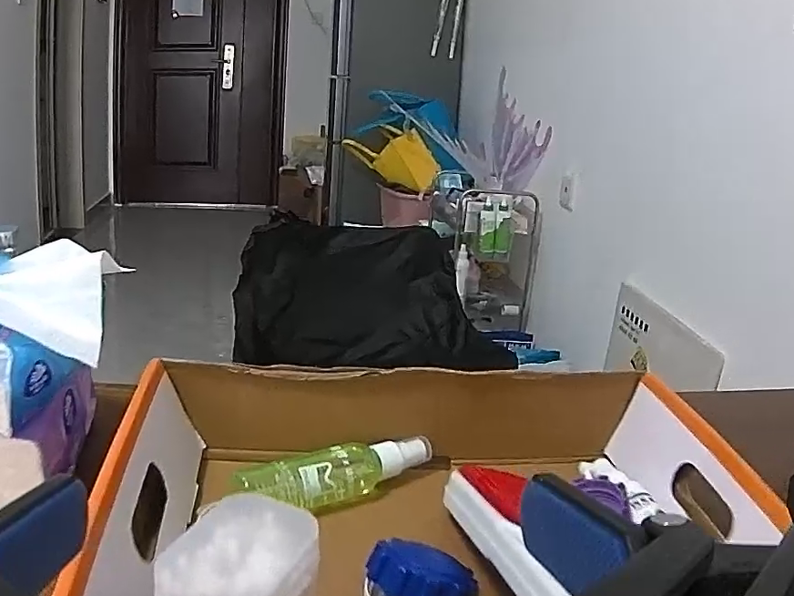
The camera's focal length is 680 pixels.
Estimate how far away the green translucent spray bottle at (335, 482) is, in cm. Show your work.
Actual size: about 3.6 cm
Opposite edges: (327, 447), (341, 507)
Apparent size = sqrt((341 - 327)^2 + (507 - 447)^2) = 62 px
Distance = focal length * actual size / apparent size = 680 * 3.6 / 62 = 39.5 cm
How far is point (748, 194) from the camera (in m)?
0.986
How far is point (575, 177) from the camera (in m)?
1.719
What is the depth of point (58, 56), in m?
3.543
